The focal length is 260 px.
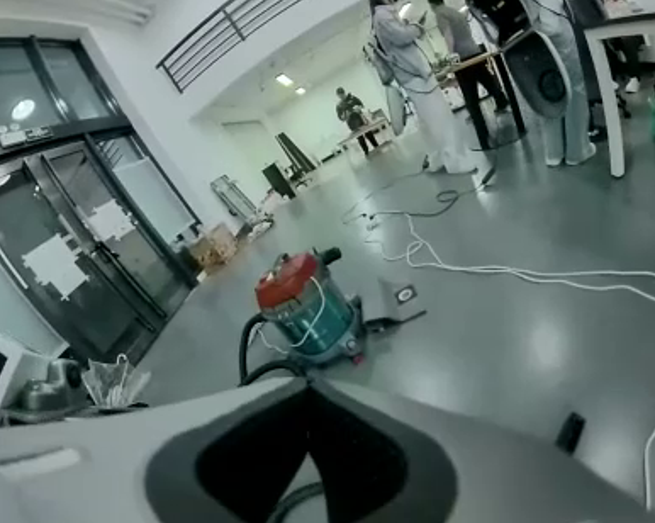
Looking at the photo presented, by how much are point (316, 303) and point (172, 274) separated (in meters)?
2.905

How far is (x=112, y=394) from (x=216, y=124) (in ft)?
17.739

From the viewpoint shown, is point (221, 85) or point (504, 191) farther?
point (221, 85)

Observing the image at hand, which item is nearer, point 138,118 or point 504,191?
point 504,191

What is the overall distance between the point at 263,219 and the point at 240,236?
0.532 metres

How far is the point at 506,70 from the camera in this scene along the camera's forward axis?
161.9cm

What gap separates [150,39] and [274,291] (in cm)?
585.6

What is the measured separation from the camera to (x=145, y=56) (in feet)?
10.682

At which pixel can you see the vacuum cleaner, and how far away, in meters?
[306, 303], 0.895 meters

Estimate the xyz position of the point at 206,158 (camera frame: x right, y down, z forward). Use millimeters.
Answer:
(-2207, -1880, 4181)

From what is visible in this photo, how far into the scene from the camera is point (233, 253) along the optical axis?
360.0 centimetres

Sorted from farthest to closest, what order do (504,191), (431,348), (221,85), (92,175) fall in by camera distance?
(221,85), (92,175), (504,191), (431,348)

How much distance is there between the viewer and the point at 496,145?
1.908 metres

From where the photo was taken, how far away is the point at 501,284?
901 mm

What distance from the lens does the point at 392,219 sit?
183.1 centimetres

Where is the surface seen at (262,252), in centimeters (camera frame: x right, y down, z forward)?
(-77.0, -10.9, 295.4)

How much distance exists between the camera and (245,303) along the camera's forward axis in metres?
2.016

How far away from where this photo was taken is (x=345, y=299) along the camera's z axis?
1065mm
